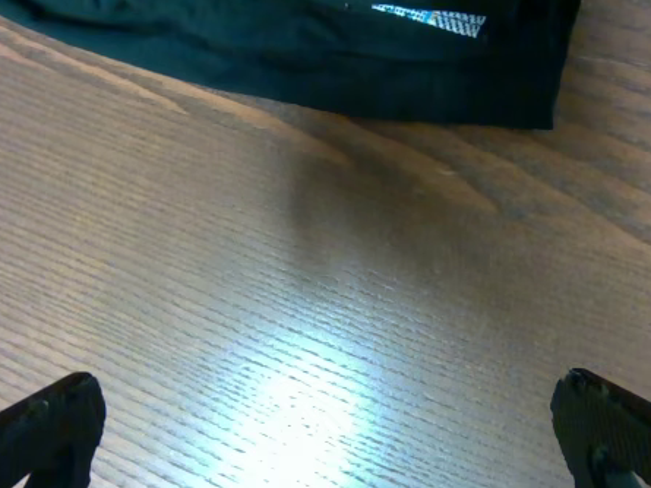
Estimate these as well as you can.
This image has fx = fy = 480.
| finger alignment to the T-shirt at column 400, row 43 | right: 27 mm, then up: 57 mm |
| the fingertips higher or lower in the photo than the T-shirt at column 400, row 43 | lower |
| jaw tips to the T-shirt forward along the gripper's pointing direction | 118 mm |
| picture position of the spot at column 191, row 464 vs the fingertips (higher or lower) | lower |
